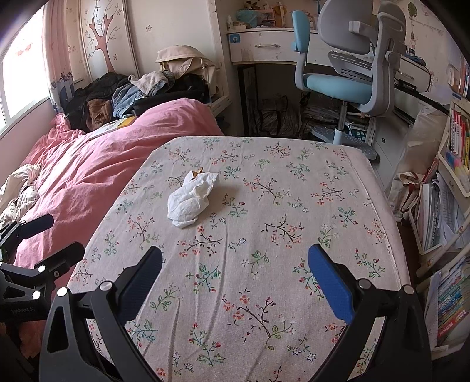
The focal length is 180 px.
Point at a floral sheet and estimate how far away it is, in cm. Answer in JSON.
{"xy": [235, 305], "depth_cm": 17.0}
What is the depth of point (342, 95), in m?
0.463
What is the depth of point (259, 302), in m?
0.170
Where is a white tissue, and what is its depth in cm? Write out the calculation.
Location: (188, 200)
Opposite edges: (172, 220), (211, 172)
Apparent size = √((211 − 172)² + (220 − 172)²) = 62 px
Physical size ≈ 10.0 cm
Depth = focal length × physical size ÷ apparent size = 180 × 10.0 ÷ 62 = 29.0 cm
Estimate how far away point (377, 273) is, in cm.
16.0
